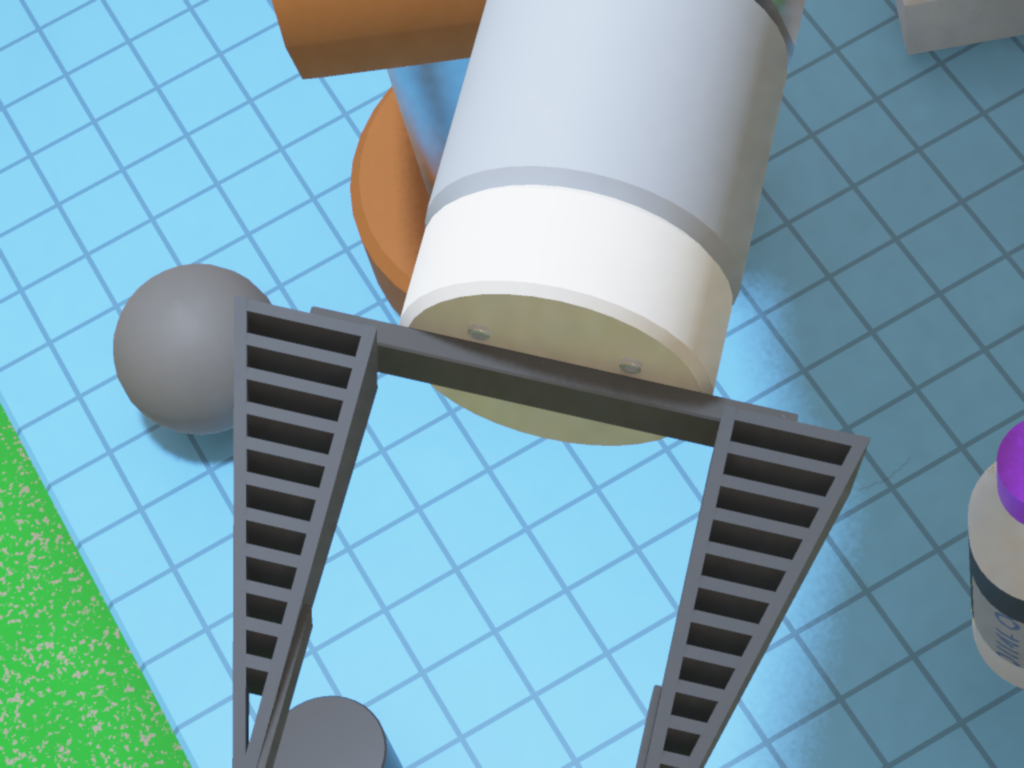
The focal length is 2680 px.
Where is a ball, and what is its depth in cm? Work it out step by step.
Location: (182, 347)
Endpoints: (160, 425), (208, 264)
Span in the image = sqrt((208 - 160)^2 + (425 - 264)^2) = 168 px
Real span ≈ 5.5 cm
Depth = focal length * real span / span in the image = 2680 * 5.5 / 168 = 87.7 cm
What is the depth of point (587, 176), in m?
0.579
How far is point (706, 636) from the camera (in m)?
0.567
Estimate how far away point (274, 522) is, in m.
0.568
